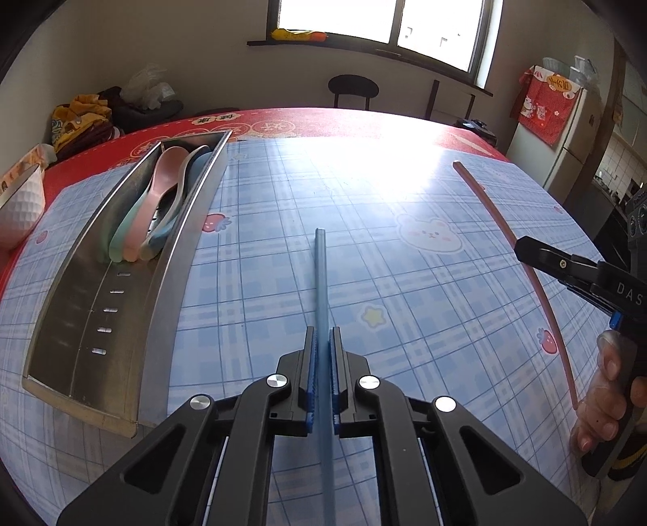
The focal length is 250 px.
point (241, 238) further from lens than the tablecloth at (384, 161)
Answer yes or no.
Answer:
no
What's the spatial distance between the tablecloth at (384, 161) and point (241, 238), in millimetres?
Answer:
222 mm
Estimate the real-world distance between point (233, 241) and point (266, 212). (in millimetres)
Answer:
42 mm
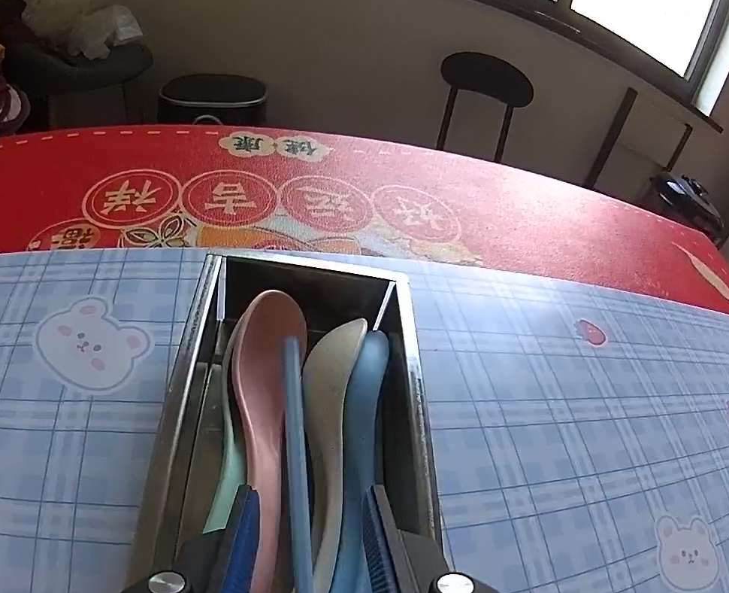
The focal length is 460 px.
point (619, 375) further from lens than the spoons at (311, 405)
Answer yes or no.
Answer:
yes
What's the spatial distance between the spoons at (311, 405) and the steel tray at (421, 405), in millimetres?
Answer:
44 mm
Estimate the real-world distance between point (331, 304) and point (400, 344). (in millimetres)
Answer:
46 mm
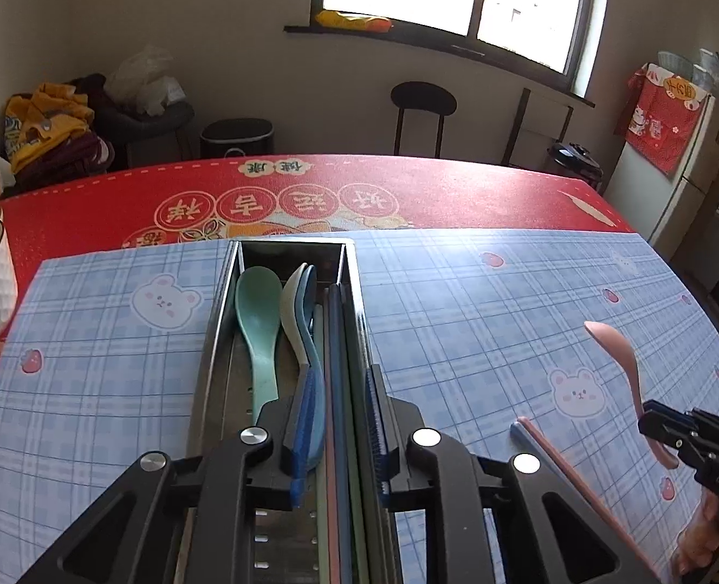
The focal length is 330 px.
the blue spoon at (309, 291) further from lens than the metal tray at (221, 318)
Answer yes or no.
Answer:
yes
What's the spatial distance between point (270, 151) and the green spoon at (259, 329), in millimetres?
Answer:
884 mm
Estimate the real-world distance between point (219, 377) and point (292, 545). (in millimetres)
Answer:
106 mm
